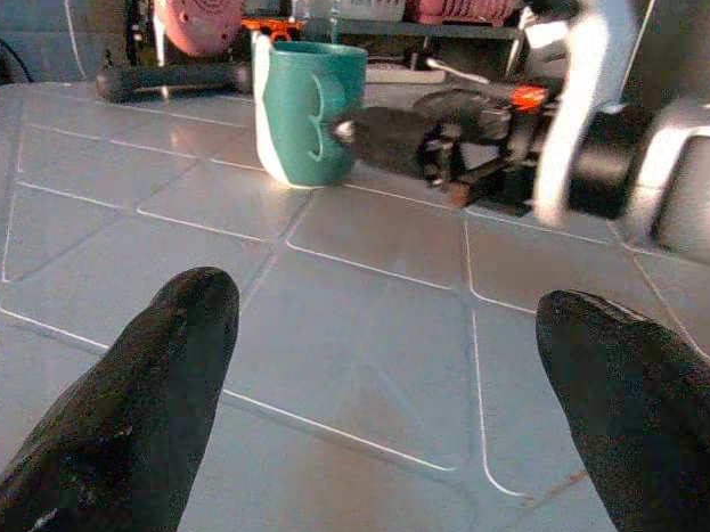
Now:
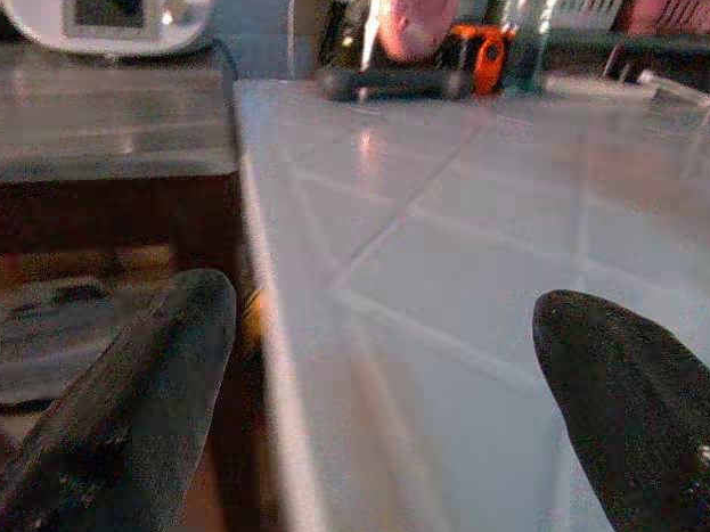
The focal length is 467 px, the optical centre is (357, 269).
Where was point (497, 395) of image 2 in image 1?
hidden
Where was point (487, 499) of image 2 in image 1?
hidden
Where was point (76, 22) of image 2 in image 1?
out of view
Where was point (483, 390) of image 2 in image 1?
hidden
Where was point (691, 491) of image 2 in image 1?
on the gripper
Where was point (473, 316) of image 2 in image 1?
hidden
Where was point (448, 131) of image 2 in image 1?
[231, 126]
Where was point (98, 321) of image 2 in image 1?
out of view
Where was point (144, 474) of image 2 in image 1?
on the gripper
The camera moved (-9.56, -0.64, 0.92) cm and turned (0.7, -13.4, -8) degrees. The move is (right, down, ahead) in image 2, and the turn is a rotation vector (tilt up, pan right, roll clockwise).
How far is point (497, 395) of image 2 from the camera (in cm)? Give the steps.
Match in image 1: hidden, so can't triangulate
Depth ≈ 17.5 cm
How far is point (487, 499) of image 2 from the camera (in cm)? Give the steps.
Match in image 1: hidden, so can't triangulate
Depth ≈ 13.4 cm
